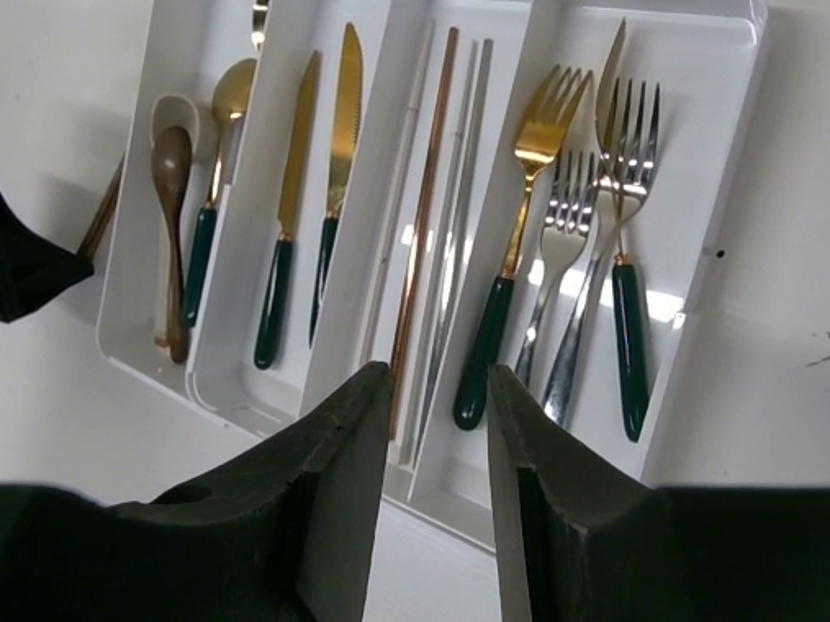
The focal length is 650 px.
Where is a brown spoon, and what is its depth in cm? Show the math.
Position in the image: (172, 151)
Opposite edges: (171, 126), (171, 357)
Apparent span = 357 - 126 = 231 px
Physical span: about 15.9 cm
Depth = focal length * physical span / apparent span = 650 * 15.9 / 231 = 44.7 cm
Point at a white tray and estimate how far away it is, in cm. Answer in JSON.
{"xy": [696, 30], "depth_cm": 28.9}
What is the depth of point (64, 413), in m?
0.53
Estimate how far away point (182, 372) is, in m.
0.44
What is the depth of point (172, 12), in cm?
41.8
